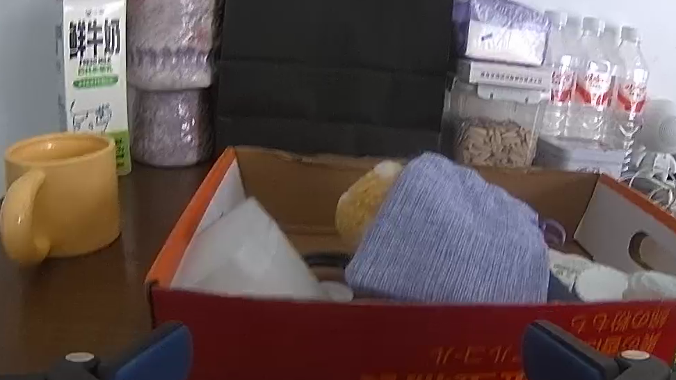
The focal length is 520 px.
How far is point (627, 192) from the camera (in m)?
0.391
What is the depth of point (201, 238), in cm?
22.5
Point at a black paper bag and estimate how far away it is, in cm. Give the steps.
Location: (337, 24)
Edge pixels: (223, 19), (454, 31)
Span in pixels = √((454 − 223)² + (31 − 19)²) = 231 px
Real span ≈ 25.4 cm
Distance from the camera = focal length × real span / span in pixels = 520 × 25.4 / 231 = 57.2 cm
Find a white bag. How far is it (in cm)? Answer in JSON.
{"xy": [250, 247], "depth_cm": 21.9}
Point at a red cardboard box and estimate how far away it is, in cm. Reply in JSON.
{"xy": [431, 360], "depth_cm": 21.1}
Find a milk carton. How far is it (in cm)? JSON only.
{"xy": [94, 59], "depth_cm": 48.4}
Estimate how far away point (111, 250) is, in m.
0.374
